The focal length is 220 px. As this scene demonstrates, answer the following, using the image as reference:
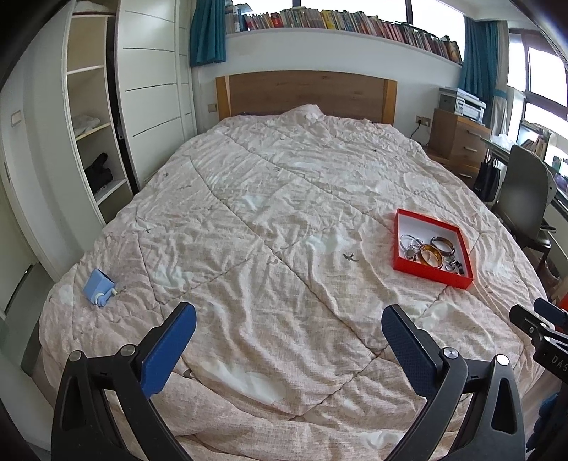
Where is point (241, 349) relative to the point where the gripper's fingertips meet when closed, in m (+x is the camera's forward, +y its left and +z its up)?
(0.182, 0.076, -0.136)

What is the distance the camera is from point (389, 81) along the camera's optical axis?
4.403 ft

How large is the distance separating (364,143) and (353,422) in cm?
126.4

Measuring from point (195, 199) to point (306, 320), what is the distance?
0.54 meters

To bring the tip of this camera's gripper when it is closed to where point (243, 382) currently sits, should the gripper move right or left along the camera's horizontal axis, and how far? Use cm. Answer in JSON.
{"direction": "left", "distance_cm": 6.6}

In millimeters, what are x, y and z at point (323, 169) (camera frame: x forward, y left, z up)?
(819, -137, 282)

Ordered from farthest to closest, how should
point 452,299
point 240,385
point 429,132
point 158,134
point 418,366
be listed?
1. point 429,132
2. point 158,134
3. point 452,299
4. point 240,385
5. point 418,366

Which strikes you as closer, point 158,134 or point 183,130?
point 158,134

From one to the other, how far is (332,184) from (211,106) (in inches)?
65.45

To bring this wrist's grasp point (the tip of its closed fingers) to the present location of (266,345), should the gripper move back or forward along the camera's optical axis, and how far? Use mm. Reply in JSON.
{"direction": "forward", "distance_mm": 191}

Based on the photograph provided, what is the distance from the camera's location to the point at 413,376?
0.07 m

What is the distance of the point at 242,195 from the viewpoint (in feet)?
2.17

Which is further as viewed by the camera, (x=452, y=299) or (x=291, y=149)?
(x=291, y=149)

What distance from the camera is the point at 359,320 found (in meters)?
0.34

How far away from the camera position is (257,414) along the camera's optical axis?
0.23 meters

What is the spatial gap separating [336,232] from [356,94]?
5.311 feet

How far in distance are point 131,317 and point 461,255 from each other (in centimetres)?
78.6

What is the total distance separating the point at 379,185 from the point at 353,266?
0.42 m

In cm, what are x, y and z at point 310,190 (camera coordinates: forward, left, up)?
(67.8, -6.7, 16.2)

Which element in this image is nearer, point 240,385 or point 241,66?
point 240,385

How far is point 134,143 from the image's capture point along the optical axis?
95.1 cm

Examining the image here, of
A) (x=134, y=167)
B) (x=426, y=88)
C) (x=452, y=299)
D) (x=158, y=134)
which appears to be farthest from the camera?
(x=426, y=88)

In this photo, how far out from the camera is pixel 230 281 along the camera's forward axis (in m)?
0.41

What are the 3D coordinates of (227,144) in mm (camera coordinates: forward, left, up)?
(1080, 337, 531)

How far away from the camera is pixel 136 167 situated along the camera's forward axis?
3.351ft

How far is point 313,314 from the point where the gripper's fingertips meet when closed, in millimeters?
256

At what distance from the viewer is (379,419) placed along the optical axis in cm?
21.3
